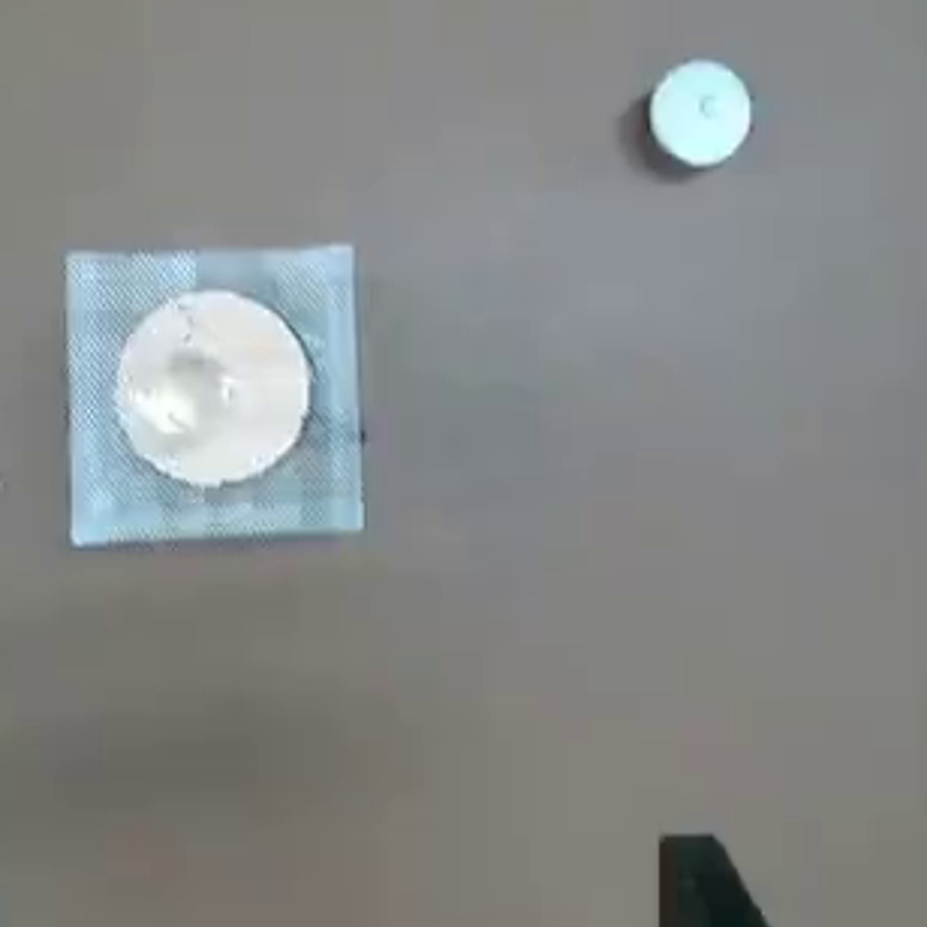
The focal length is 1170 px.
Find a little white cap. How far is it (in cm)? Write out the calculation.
Location: (696, 115)
Edges: (698, 61), (698, 167)
Size in pixels = 167 - 61 = 106 px
Real size ≈ 5.4 cm
Distance from the camera = focal length × real size / size in pixels = 1170 × 5.4 / 106 = 59.6 cm
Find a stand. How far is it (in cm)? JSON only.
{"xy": [212, 392], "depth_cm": 49.9}
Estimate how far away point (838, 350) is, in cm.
63.8
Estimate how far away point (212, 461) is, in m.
0.50
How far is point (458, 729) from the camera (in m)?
0.64
